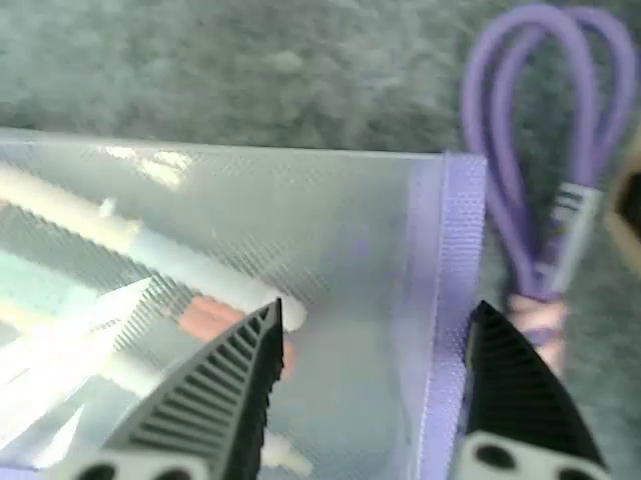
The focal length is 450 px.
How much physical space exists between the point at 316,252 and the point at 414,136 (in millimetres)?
51

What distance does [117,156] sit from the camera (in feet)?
0.539

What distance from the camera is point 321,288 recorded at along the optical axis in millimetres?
159

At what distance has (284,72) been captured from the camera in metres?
0.155

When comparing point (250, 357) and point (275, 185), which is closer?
point (250, 357)

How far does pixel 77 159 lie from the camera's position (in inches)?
6.53

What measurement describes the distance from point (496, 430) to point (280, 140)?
11.2 cm

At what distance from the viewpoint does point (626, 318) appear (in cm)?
14.9

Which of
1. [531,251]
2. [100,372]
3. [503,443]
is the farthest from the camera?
[100,372]

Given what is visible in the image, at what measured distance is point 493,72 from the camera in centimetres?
14.8

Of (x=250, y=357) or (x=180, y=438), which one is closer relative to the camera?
(x=180, y=438)

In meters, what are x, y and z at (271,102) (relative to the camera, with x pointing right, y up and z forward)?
(-0.016, 0.048, 0.156)

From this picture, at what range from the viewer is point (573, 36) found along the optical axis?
0.389 ft

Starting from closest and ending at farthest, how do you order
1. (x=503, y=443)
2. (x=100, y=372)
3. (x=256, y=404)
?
(x=503, y=443) < (x=256, y=404) < (x=100, y=372)

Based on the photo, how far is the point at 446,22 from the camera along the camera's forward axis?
14.8cm

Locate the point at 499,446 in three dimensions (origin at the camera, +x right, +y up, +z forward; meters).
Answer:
(0.029, -0.034, 0.074)

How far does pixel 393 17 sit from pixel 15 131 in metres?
0.143

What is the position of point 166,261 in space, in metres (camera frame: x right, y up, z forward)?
(-0.055, -0.008, 0.163)

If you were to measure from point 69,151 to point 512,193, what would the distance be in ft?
0.512

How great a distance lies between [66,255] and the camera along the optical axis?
0.167m

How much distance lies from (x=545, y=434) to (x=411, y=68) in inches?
4.57

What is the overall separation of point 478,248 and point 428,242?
0.032 meters

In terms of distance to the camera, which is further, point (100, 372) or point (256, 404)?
point (100, 372)
